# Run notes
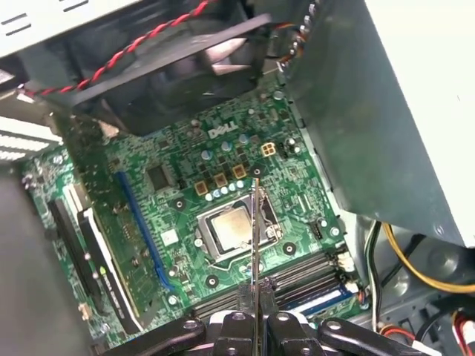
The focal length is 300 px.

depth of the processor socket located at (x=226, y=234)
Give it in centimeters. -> Roughly 25.9 cm.
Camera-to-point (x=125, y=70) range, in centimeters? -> It's roughly 11.9 cm from the lens.
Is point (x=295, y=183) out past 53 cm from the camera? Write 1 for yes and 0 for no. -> 0
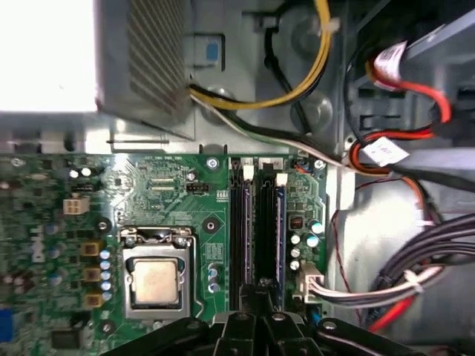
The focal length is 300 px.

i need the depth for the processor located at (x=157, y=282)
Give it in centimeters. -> The camera is 20.3 cm from the processor located at (x=157, y=282).
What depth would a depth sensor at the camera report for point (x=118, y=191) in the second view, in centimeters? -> I'd estimate 20.3 cm.
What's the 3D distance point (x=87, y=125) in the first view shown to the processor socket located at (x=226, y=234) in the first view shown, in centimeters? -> roughly 14.5 cm
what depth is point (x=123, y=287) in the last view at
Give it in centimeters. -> Roughly 20.4 cm.
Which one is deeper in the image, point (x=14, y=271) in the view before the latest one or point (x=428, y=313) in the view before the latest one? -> The more distant is point (x=428, y=313) in the view before the latest one.
